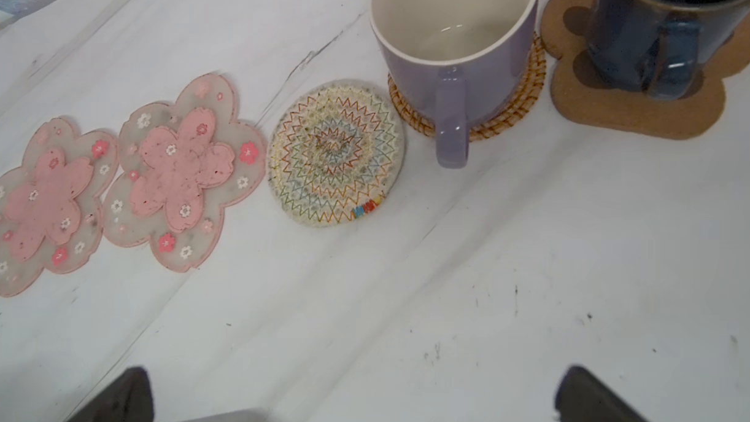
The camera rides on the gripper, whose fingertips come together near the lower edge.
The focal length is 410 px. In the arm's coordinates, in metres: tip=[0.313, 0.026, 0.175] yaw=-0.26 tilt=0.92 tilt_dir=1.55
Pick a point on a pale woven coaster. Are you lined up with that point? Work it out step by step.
Pale woven coaster: at (333, 155)
Spot straight below the gripper: (432, 365)
Gap right in the image ≈ -0.058 m
Gap up in the image ≈ 0.128 m
Image right, in the arm's axes = (cos(yaw), sin(yaw)) = (cos(-0.26), sin(-0.26)) = (0.966, -0.257)
Image up, in the arm's axes = (-sin(yaw), cos(yaw)) = (0.257, 0.966)
Move = gap right × image right + gap up × image up = -0.058 × (0.966, -0.257) + 0.128 × (0.257, 0.966) = (-0.023, 0.139) m
New position = tip + move = (0.313, 0.026) + (-0.023, 0.139) = (0.290, 0.165) m
Distance to move = √((-0.023)² + 0.139²) = 0.141 m
Lined up (within 0.02 m)? 0.141 ≥ 0.02, so no
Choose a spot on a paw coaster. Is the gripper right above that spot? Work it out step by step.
Paw coaster: at (637, 112)
Spot straight below the gripper: (432, 365)
Gap right in the image ≈ 0.135 m
Gap up in the image ≈ 0.128 m
Image right, in the arm's axes = (cos(yaw), sin(yaw)) = (cos(-0.26), sin(-0.26)) = (0.966, -0.257)
Image up, in the arm's axes = (-sin(yaw), cos(yaw)) = (0.257, 0.966)
Move = gap right × image right + gap up × image up = 0.135 × (0.966, -0.257) + 0.128 × (0.257, 0.966) = (0.163, 0.089) m
New position = tip + move = (0.313, 0.026) + (0.163, 0.089) = (0.476, 0.115) m
Distance to move = √(0.163² + 0.089²) = 0.186 m
Lined up (within 0.02 m)? 0.186 ≥ 0.02, so no
